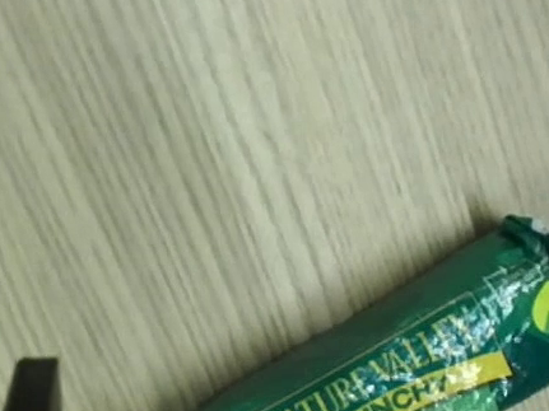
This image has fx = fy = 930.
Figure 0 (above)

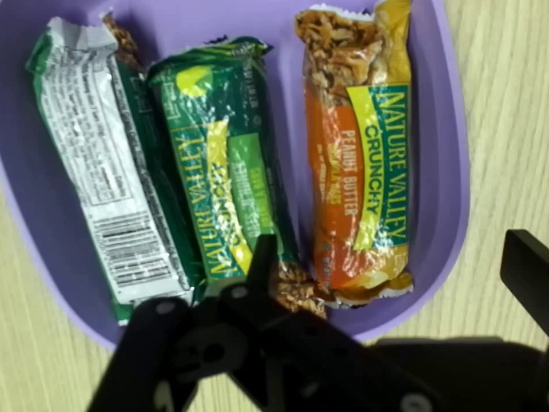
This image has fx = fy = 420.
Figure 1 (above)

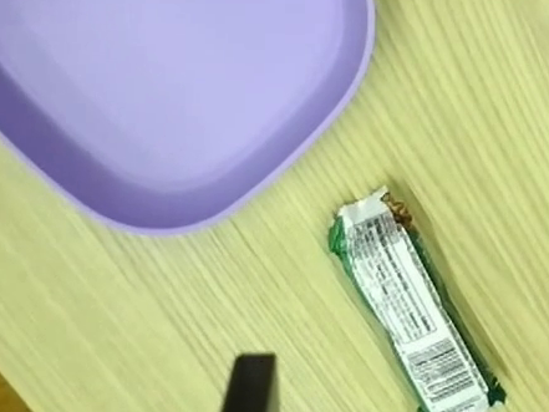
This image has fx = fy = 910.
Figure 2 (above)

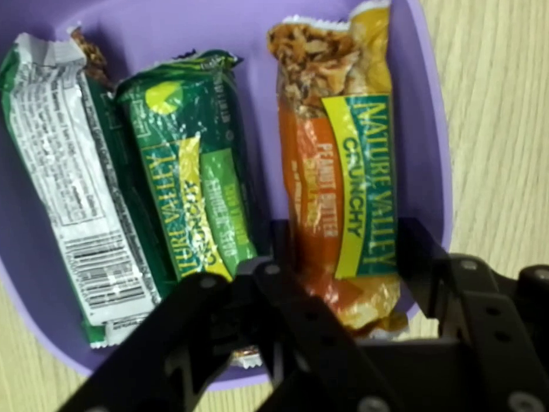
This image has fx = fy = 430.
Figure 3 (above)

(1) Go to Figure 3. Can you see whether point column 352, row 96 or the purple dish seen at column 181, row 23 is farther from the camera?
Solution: the purple dish seen at column 181, row 23
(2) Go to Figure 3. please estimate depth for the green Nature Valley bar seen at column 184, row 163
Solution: roughly 16.3 centimeters
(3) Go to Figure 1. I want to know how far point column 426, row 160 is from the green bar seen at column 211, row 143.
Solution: roughly 9.4 centimeters
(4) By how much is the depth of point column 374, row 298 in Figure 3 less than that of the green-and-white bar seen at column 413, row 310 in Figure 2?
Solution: 29.3 centimeters
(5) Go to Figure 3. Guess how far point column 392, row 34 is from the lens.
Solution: roughly 16.4 centimeters
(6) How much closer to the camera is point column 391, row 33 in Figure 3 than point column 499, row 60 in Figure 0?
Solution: 8.6 centimeters
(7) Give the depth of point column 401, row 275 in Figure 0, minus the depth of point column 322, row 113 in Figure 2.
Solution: -17.7 centimeters
